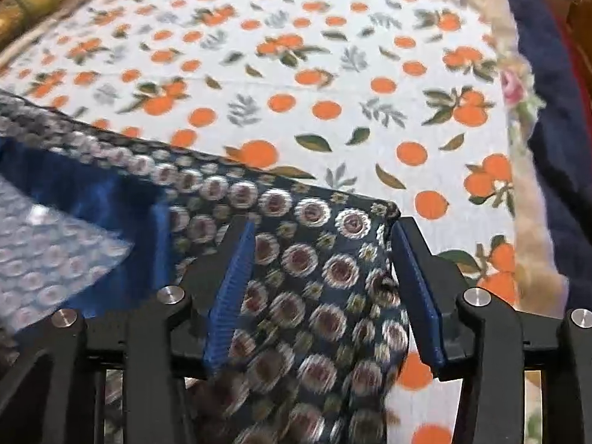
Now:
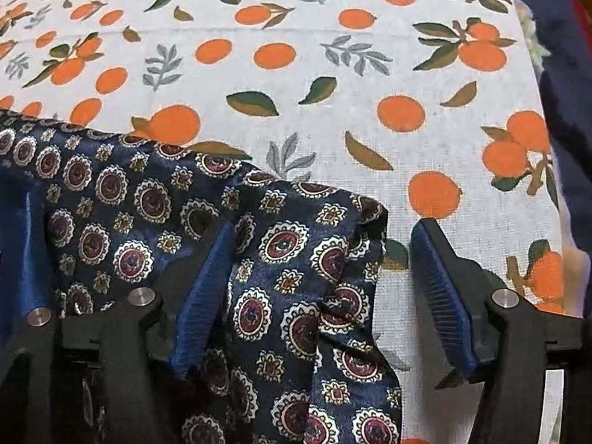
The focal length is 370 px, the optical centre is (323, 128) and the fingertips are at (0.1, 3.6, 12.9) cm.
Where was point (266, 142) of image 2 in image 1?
[324, 168]
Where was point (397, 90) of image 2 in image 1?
[410, 138]
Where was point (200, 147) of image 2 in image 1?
[280, 169]
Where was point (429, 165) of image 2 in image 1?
[429, 187]
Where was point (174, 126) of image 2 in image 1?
[259, 155]
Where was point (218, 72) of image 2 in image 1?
[287, 119]
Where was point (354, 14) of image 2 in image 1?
[381, 82]
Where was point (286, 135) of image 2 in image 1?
[337, 164]
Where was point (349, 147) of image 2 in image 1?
[378, 174]
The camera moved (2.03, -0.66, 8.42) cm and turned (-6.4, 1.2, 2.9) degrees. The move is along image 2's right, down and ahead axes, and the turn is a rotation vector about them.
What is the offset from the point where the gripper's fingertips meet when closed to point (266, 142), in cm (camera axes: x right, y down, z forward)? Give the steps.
Same point in image 1: (324, 168)
Lens distortion: small
Without the rotation = (324, 168) rotated by (6.4, -1.2, -2.9) degrees = (317, 127)
Disparity in x = 317 − 266 = 51 px
Pixels from centre = 317 − 323 = -6 px
Depth = (focal length × move right − pixels from centre × move ahead) / disparity = (370 × 2.03 − (-6) × 8.42) / 51 = (751.1 − (-50.52)) / 51 = 801.62 / 51 = 15.7 cm
Right of the camera = (x − centre x) × depth / focal length = (266 − 323) × 15.7 / 370 = -2.4 cm
Down from the camera = (y − centre y) × depth / focal length = (142 − 128) × 15.7 / 370 = 0.6 cm
From the fingertips = (right, down, depth) − fingertips = (-2.4, 0.6, 15.7) − (0.1, 3.6, 12.9) = (-2.5, -3.0, 2.8) cm
Between the fingers? no
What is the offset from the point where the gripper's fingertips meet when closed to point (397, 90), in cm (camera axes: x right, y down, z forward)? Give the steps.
Same point in image 1: (410, 138)
Lens distortion: small
Without the rotation = (410, 138) rotated by (6.4, -1.2, -2.9) degrees = (402, 92)
Disparity in x = 402 − 397 = 5 px, too small to triangulate
Depth ≈ 16.9 cm
Right of the camera = (x − centre x) × depth / focal length = (397 − 323) × 16.9 / 370 = 3.4 cm
Down from the camera = (y − centre y) × depth / focal length = (90 − 128) × 16.9 / 370 = -1.7 cm
From the fingertips = (right, down, depth) − fingertips = (3.4, -1.7, 16.9) − (0.1, 3.6, 12.9) = (3.3, -5.3, 4.0) cm
Between the fingers? no
